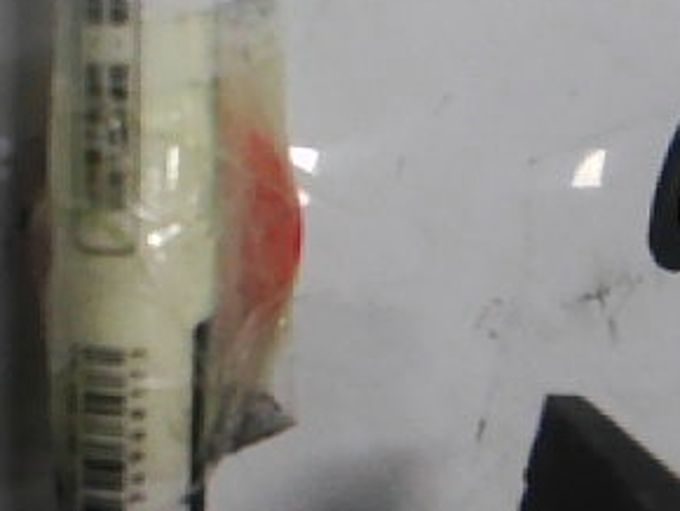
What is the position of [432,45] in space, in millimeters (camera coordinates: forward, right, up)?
(130, 10, 24)

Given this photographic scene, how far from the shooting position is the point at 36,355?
120mm

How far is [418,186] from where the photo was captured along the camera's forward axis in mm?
133

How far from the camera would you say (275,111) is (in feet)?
0.402

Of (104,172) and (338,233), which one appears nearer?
(104,172)

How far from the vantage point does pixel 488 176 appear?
0.449ft

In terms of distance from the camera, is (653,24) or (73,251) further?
(653,24)

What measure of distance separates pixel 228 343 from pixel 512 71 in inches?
1.86

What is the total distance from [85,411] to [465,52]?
0.060 meters

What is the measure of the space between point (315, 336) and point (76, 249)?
0.123 feet

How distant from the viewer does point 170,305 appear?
0.104 meters

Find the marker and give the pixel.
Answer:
(132, 334)

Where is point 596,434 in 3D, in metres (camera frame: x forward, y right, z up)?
(0.108, 0.023, -0.016)

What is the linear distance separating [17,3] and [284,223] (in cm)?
3.6

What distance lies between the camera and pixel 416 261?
0.443 ft

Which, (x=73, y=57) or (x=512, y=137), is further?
(x=512, y=137)

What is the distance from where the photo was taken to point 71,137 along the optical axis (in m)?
0.100

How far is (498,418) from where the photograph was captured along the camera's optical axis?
5.68 inches
